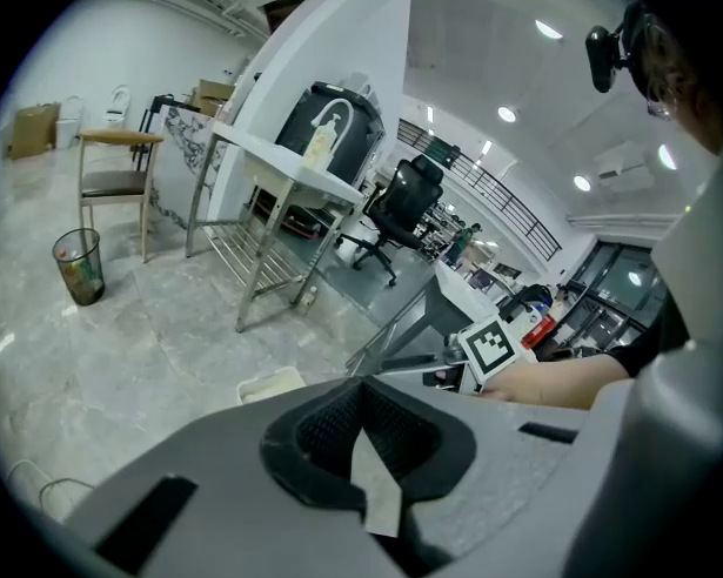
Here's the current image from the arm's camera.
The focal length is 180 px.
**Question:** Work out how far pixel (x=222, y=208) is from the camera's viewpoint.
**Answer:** approximately 99.8 cm

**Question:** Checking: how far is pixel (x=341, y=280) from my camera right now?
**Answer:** approximately 114.7 cm

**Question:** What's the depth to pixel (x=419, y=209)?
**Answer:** approximately 160.2 cm

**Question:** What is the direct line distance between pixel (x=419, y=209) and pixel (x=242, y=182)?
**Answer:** approximately 151.8 cm

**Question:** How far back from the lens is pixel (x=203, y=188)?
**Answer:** approximately 89.8 cm

